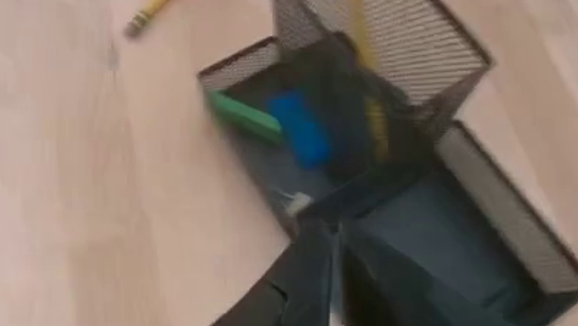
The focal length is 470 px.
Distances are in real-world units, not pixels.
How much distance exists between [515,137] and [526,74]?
0.049m

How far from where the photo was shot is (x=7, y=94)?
301mm

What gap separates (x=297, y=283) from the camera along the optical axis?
7.1 cm

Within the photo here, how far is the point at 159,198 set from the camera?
0.906 ft

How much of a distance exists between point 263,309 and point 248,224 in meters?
0.209

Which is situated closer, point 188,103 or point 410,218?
point 410,218

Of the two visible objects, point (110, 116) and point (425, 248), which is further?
point (110, 116)

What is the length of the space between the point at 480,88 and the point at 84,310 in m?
0.275

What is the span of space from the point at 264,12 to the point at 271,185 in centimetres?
12.9

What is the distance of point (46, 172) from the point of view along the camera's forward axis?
28.2cm

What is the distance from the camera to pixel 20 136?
0.290 m

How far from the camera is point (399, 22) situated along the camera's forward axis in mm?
232

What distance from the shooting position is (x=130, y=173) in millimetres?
282

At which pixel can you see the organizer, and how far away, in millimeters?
(356,10), 231 millimeters

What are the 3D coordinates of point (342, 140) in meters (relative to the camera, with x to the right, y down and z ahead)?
(0.030, -0.013, 0.266)

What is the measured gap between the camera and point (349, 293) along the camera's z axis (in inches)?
3.52

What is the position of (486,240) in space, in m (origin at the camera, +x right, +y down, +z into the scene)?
(0.114, 0.044, 0.267)
